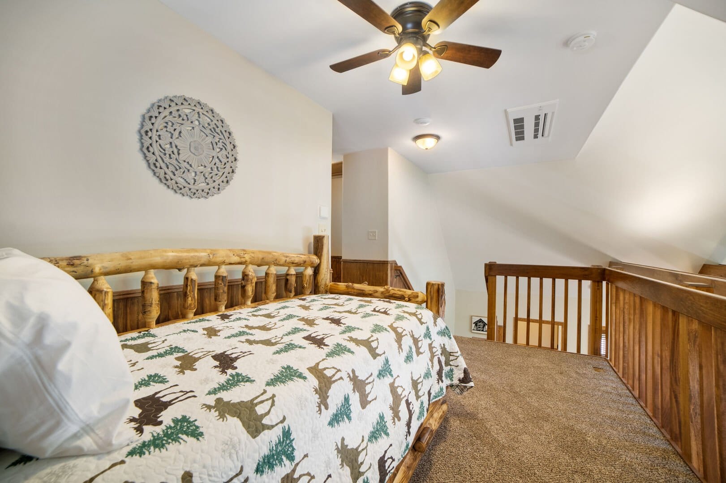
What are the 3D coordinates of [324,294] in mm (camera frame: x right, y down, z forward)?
(-311, 430, 2502)

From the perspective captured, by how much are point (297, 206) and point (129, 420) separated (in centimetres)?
191

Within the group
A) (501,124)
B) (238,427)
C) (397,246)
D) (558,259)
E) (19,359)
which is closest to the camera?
(19,359)

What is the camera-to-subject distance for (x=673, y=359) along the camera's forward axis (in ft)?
5.20

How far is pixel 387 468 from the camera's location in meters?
1.11

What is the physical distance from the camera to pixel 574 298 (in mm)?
5484

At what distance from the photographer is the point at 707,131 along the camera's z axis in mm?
2996

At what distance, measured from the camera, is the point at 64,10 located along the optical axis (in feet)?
4.17

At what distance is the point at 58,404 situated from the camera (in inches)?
20.9

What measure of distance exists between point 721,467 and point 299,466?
1.63 m

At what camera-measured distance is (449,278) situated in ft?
19.9

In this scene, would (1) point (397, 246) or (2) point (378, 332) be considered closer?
(2) point (378, 332)

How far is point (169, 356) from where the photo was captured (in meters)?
1.02

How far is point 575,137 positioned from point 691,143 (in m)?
1.15

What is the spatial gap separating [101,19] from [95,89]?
1.09 feet

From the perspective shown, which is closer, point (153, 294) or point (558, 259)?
point (153, 294)

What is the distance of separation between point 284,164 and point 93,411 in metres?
1.98

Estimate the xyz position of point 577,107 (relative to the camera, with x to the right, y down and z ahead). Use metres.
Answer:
(1.81, -1.14, 2.58)

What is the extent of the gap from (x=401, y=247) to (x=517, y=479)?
9.37ft

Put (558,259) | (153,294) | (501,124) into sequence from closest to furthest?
1. (153,294)
2. (501,124)
3. (558,259)

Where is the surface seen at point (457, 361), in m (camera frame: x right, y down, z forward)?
(0.55, 0.71, 1.80)

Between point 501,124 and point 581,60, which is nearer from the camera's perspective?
point 581,60

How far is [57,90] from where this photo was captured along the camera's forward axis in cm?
125
